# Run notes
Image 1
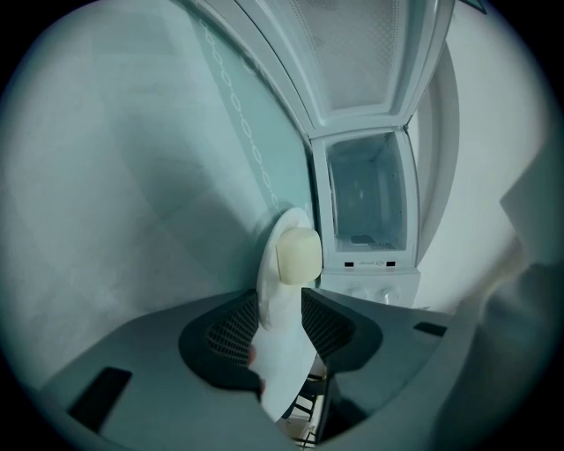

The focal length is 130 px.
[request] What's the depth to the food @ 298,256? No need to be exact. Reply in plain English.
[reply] About 0.14 meters from the camera.
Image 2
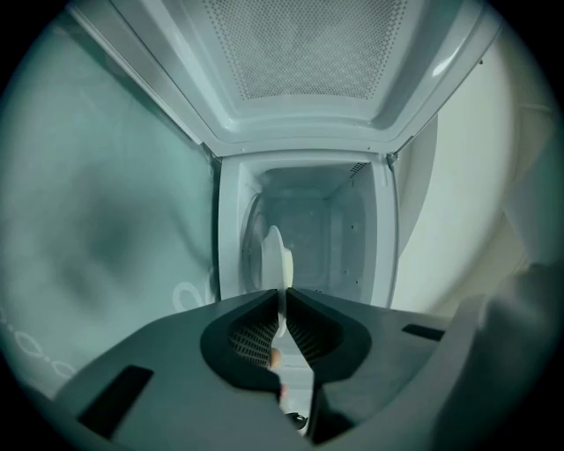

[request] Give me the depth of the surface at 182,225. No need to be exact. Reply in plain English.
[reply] It's roughly 0.13 meters from the lens.
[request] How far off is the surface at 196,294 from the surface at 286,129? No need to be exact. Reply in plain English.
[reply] Looks like 0.22 meters.
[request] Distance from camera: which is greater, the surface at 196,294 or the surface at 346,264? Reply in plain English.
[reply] The surface at 346,264 is farther.
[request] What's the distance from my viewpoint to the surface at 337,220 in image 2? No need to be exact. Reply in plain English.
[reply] Maybe 0.34 meters.
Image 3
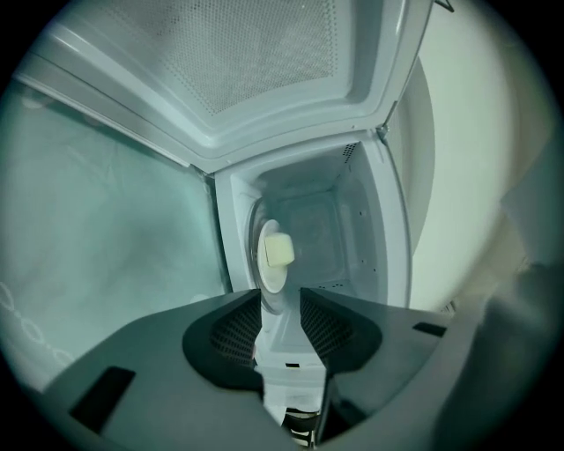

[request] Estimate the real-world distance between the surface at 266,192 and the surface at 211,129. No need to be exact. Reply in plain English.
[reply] Roughly 0.20 meters.
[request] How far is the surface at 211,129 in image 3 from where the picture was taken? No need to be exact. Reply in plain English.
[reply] 0.11 meters, roughly.
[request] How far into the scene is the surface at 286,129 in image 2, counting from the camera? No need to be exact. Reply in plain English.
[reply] Roughly 0.12 meters.
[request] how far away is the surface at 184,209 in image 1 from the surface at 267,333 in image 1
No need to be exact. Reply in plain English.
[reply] 0.15 meters
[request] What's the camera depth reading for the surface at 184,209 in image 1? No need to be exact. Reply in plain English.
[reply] About 0.06 meters.
